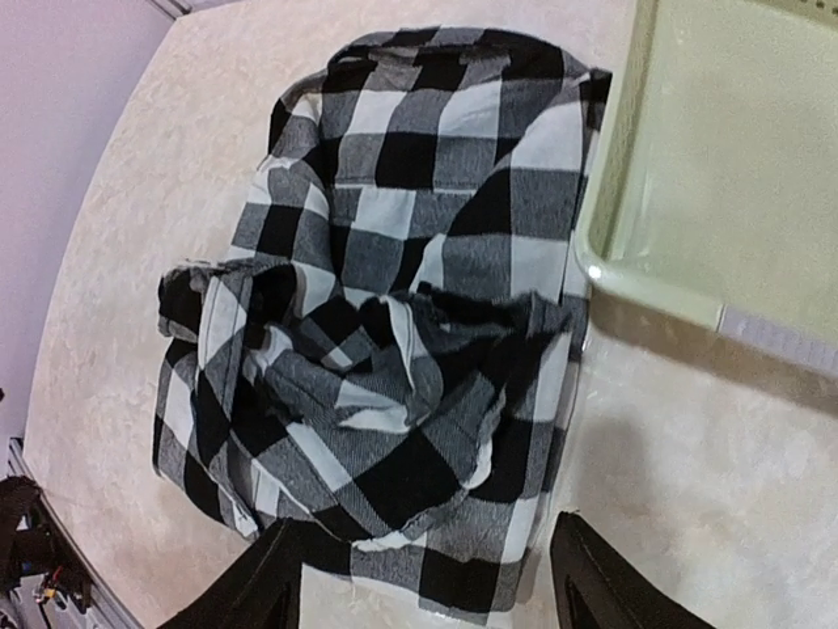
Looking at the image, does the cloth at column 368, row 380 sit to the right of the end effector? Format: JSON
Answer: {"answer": false}
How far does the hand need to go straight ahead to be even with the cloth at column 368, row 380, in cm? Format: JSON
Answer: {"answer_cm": 9.9}
